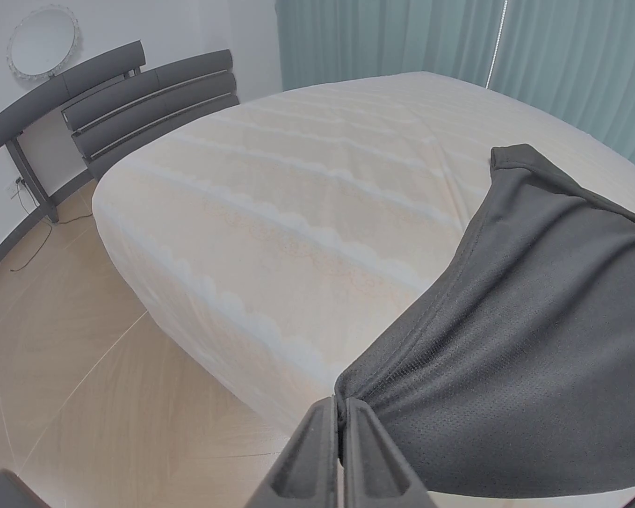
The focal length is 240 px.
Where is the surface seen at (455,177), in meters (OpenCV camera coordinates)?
(0.142, -0.084, 0.227)

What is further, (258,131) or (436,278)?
(258,131)

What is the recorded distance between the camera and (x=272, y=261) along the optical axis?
0.532ft

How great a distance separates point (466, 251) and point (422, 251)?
0.101 ft

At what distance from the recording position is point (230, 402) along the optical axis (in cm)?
45.9

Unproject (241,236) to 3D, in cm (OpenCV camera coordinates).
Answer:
(-5.7, -1.4, 18.0)

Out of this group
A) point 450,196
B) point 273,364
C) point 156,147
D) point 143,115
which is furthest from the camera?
point 143,115

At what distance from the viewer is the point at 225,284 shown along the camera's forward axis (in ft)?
0.516

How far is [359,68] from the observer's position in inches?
59.76

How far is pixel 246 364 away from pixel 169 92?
188.3cm

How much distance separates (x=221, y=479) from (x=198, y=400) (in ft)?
0.589

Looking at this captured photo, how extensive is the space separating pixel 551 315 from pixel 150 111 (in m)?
1.950

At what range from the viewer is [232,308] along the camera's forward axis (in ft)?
0.487

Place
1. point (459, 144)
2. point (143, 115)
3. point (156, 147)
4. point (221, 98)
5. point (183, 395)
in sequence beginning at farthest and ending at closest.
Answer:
point (221, 98), point (143, 115), point (183, 395), point (156, 147), point (459, 144)

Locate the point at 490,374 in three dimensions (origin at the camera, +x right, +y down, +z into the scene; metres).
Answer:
(0.084, 0.058, 0.091)

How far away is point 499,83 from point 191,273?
5.795 ft

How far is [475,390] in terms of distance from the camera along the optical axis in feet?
0.291

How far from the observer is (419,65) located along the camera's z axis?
127.0 centimetres

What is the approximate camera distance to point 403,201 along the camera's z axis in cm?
19.8

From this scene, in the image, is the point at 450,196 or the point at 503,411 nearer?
the point at 503,411

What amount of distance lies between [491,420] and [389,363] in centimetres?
5.8

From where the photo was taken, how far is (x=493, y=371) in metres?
0.092

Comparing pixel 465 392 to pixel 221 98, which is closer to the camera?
pixel 465 392
